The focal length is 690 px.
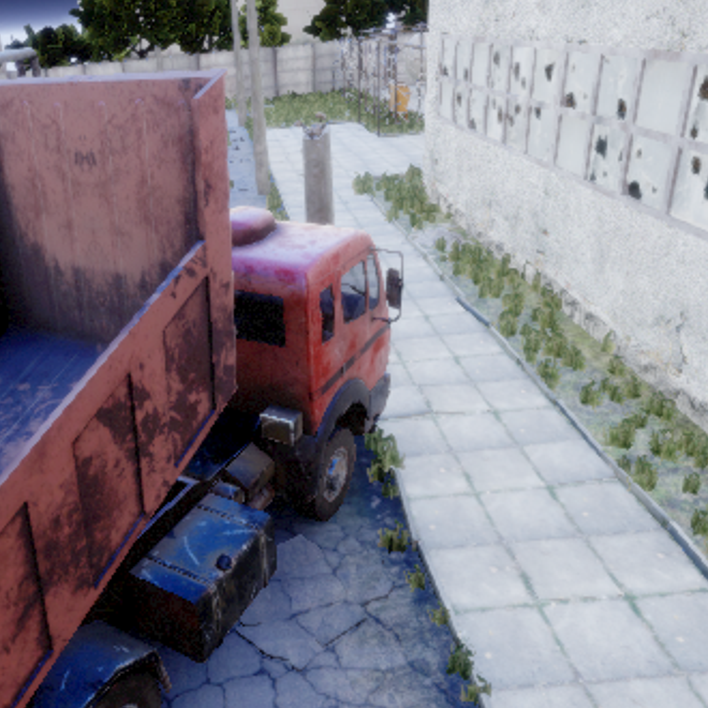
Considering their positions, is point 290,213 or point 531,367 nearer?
point 531,367

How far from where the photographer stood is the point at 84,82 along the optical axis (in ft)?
18.4

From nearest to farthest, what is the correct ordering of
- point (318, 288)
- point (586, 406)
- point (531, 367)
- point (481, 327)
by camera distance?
point (318, 288)
point (586, 406)
point (531, 367)
point (481, 327)

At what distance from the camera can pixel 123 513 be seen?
498 centimetres

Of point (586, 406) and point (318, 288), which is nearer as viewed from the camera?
point (318, 288)

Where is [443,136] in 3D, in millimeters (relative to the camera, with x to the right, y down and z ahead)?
(2565, -6781, 22065)

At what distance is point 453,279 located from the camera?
17.4 meters

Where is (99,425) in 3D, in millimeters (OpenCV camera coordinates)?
(-1784, 501, 4558)

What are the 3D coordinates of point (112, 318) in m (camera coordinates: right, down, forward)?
(-2.39, -0.35, 6.44)

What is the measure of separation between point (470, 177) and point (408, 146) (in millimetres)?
13609

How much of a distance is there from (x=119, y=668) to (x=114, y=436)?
215 centimetres

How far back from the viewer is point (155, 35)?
166 feet

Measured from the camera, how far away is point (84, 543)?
4.58 metres

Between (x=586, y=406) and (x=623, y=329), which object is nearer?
(x=586, y=406)

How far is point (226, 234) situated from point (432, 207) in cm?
1787

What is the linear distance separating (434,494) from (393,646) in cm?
271

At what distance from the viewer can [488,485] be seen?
1019 cm

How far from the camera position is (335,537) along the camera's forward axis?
29.9ft

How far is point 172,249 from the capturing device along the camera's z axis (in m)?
5.84

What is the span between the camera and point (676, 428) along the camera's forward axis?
1162 cm

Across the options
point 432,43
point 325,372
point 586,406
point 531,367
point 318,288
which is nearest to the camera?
point 318,288

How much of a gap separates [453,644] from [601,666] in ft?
4.70

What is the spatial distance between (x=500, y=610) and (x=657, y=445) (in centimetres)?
406
